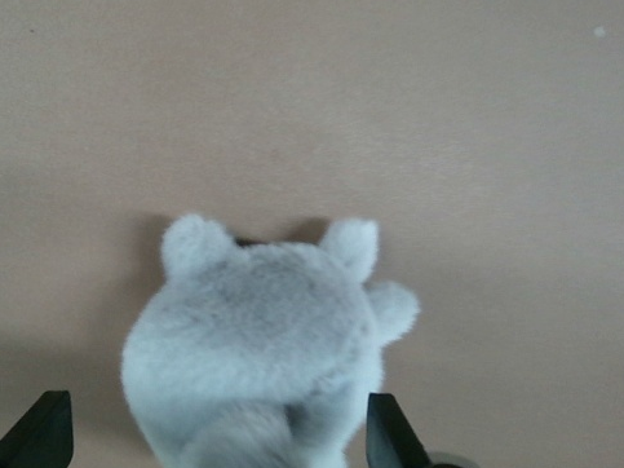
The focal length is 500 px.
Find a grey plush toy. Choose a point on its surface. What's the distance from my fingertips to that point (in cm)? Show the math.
Where the fingertips would meet: pixel (219, 421), depth ≈ 16.4 cm
Grey plush toy: pixel (260, 349), depth ≈ 13.4 cm
Forward = object depth − fingertip depth = 13.4 − 16.4 = -3.0 cm
Right of the fingertips ≈ 1.3 cm
Down from the fingertips ≈ -3.1 cm
Distance = √(forward² + right² + down²) = √((-3.0)² + 1.3² + (-3.1)²) = 4.5 cm
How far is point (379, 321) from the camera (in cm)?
17.0
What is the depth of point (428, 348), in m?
0.223
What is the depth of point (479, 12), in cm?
21.3
